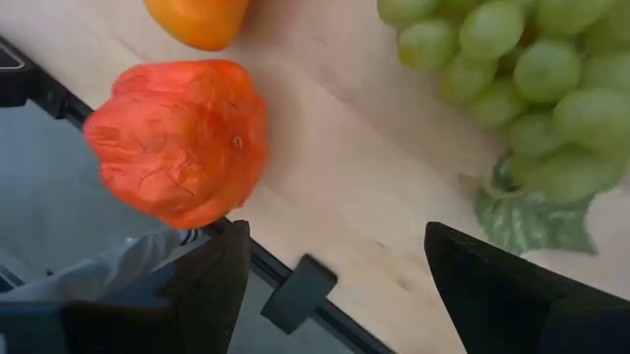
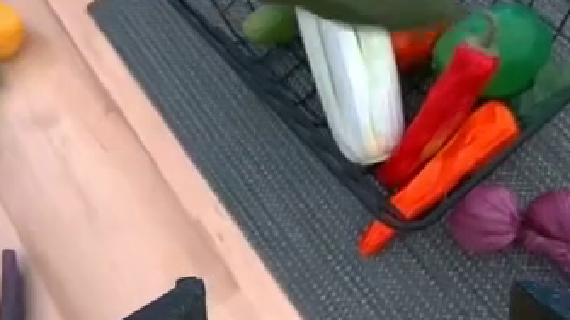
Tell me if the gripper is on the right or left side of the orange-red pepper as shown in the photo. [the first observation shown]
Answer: Right.
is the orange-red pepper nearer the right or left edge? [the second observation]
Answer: Right.
